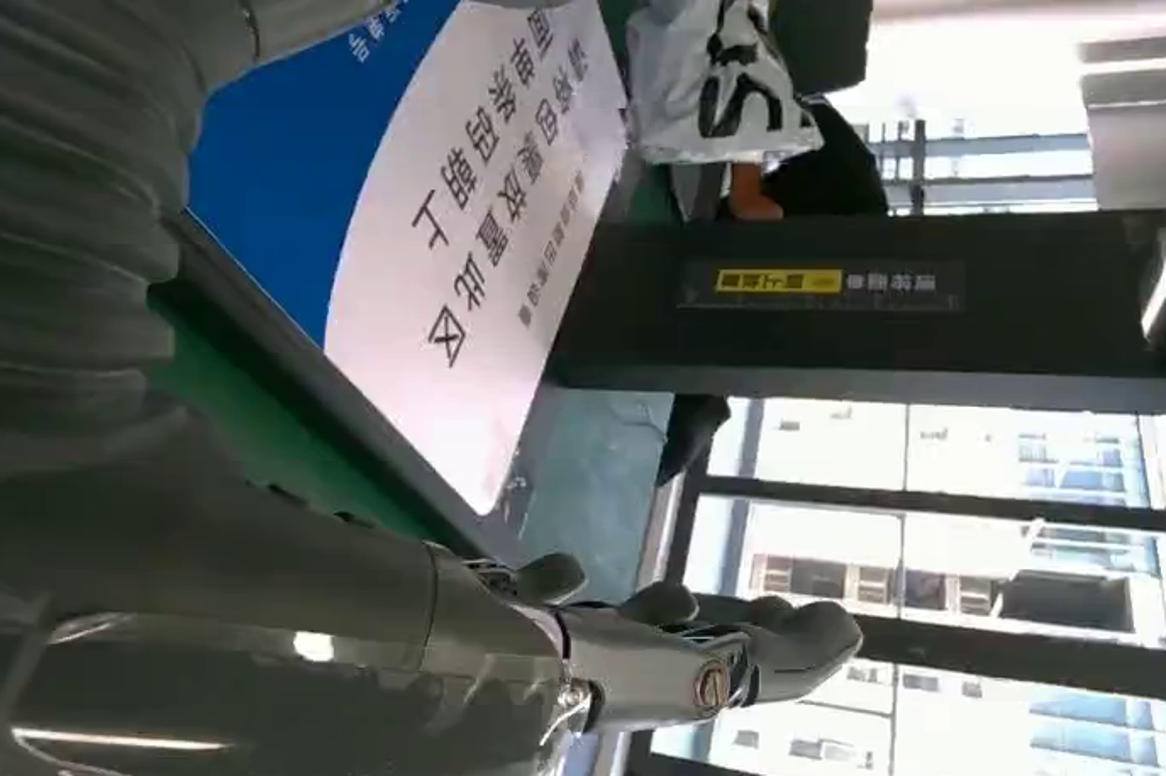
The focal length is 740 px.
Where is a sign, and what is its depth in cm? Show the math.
Pixel: (873, 283)
Opposite edges: (685, 285), (963, 285)
Size in pixels = 963 - 685 = 278 px
Physical size: about 17.8 cm
Distance from the camera = focal length * physical size / size in pixels = 740 * 17.8 / 278 = 47.4 cm
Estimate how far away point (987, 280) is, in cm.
44.8
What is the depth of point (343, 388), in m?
0.30
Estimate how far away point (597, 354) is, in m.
0.49
